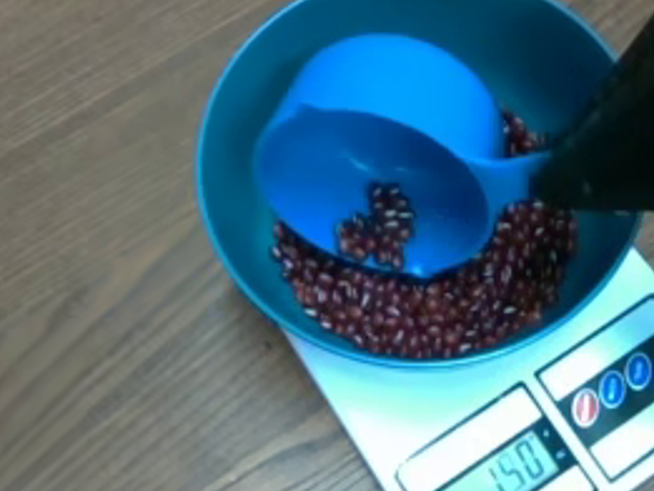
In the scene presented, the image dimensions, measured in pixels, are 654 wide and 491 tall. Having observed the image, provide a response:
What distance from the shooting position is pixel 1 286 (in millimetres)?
416

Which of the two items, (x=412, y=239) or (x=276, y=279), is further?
(x=276, y=279)

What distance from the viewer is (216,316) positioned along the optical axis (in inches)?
15.54

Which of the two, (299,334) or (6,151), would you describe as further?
(6,151)

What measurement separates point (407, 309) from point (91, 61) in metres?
0.25

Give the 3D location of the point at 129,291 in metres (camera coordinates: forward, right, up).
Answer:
(0.406, -0.095, -0.023)

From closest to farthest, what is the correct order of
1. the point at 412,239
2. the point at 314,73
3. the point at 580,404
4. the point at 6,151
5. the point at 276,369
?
the point at 314,73 → the point at 412,239 → the point at 580,404 → the point at 276,369 → the point at 6,151

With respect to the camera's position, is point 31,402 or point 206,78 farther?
point 206,78

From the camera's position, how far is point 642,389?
0.34m

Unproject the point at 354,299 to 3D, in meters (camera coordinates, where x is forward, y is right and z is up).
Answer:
(0.331, 0.012, -0.022)

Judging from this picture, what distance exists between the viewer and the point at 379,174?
297mm

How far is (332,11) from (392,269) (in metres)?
0.11

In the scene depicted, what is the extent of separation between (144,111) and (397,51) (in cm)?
21.5

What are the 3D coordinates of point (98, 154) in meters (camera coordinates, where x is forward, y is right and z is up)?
(0.442, -0.117, 0.047)

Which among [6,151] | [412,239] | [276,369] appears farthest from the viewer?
[6,151]

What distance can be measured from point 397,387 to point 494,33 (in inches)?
6.16

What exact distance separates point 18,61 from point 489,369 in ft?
1.02

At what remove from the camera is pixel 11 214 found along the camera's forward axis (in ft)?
1.42

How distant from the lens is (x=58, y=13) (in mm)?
485

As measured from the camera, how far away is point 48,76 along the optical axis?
1.532 ft

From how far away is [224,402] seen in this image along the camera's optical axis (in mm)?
376

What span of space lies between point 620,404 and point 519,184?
135 mm

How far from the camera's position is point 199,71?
45.5 cm
